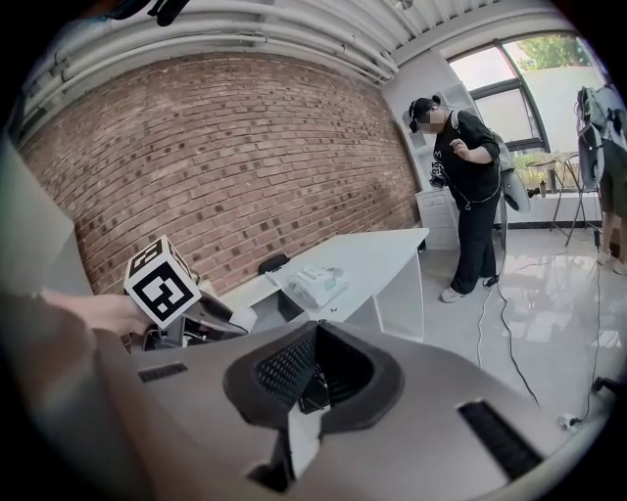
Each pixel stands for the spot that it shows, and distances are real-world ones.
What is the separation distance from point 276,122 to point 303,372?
1.18m

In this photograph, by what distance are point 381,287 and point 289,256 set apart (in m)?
0.62

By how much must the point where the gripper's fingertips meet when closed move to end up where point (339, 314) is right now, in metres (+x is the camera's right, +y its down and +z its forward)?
(0.049, 0.075, 0.169)

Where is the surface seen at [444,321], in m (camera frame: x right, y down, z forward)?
(0.862, 0.492, 0.769)

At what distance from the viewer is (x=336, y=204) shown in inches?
40.84

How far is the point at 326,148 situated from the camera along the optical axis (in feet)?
3.25

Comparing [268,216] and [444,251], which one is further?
[444,251]

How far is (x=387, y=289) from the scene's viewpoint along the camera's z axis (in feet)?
2.26

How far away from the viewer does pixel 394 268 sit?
0.36 metres

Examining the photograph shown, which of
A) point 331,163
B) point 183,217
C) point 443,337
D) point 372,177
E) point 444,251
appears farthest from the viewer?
point 444,251

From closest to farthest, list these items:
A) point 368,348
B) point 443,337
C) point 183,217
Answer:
point 368,348 < point 183,217 < point 443,337

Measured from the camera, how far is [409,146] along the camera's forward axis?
5.123ft

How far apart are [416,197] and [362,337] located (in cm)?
197.3

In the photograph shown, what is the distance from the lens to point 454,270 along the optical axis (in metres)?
1.14

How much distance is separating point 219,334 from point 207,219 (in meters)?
0.66

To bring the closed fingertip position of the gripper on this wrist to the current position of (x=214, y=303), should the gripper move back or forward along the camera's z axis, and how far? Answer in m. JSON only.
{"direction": "forward", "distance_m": 0.124}

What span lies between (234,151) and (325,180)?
609 mm

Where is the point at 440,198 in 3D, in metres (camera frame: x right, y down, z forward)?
(1.346, -0.566, 1.310)

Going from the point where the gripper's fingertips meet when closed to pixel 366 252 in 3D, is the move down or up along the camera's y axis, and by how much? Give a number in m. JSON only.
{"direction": "up", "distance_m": 0.040}

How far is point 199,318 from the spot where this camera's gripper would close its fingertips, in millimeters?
157

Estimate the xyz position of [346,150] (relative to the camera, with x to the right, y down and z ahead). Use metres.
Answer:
(0.239, -0.835, 1.098)

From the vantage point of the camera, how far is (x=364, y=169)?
1214 mm

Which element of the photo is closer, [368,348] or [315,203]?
[368,348]

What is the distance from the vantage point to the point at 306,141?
89.8 cm

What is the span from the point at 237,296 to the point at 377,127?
2066mm

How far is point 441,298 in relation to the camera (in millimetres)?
953

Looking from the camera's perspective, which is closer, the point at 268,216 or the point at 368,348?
the point at 368,348
